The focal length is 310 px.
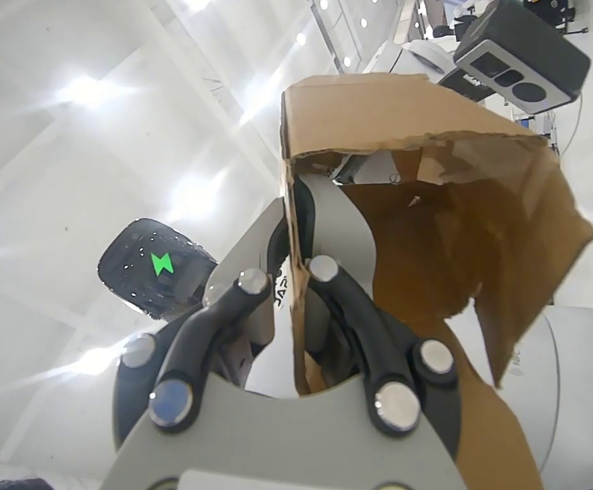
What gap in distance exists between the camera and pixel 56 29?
2.925 metres

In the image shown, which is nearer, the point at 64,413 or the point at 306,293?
the point at 306,293

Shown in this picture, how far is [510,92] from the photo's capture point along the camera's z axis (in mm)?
180

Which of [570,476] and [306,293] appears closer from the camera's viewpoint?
[306,293]

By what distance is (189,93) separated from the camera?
393.9 centimetres

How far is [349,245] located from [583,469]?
402 millimetres

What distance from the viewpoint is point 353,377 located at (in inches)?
2.81

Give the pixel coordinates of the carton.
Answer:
(426,231)

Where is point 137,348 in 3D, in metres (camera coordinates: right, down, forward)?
(-0.037, 0.025, 0.074)

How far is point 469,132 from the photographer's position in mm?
99

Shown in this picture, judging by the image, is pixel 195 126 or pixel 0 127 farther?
pixel 195 126

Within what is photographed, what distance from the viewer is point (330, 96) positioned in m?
0.125

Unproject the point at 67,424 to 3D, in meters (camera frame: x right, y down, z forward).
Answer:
(-2.848, 2.273, 3.873)

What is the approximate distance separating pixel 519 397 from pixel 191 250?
508 mm

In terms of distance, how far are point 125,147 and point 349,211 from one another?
14.105ft

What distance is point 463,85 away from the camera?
223mm

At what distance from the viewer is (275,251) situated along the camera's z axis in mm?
104

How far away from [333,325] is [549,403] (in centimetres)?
37.6
